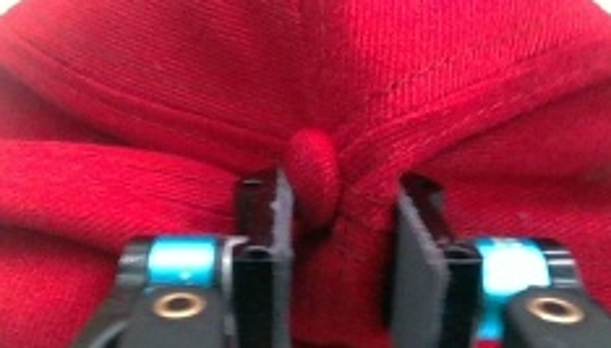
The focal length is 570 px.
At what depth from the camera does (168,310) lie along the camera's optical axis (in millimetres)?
68

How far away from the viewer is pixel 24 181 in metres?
0.099

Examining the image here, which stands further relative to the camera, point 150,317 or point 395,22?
point 395,22

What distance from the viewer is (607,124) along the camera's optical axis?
0.319 ft

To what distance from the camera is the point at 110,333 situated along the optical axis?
0.225 feet

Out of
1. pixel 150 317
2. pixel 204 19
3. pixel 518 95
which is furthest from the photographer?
pixel 204 19

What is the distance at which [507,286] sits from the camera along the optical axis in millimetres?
78

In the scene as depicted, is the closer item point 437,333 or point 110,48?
point 437,333

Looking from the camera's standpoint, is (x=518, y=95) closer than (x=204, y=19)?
Yes

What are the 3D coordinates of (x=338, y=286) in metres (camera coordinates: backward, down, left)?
(-0.098, 0.020, -0.006)

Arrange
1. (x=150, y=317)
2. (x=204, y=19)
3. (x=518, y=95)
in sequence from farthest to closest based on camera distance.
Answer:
(x=204, y=19)
(x=518, y=95)
(x=150, y=317)

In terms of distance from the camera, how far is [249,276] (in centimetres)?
7.8

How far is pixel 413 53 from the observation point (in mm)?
94

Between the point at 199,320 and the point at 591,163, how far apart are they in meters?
0.073

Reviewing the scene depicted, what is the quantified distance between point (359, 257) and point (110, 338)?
0.044m

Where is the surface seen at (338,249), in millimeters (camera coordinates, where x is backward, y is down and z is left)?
(-98, 13, -5)

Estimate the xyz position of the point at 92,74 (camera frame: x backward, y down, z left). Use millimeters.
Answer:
(-110, -19, 42)

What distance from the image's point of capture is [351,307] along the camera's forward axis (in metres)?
0.099

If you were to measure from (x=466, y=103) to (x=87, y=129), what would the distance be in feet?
0.247

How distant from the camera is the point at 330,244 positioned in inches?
3.90

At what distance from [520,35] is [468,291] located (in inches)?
1.75

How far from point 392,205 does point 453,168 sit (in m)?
0.012
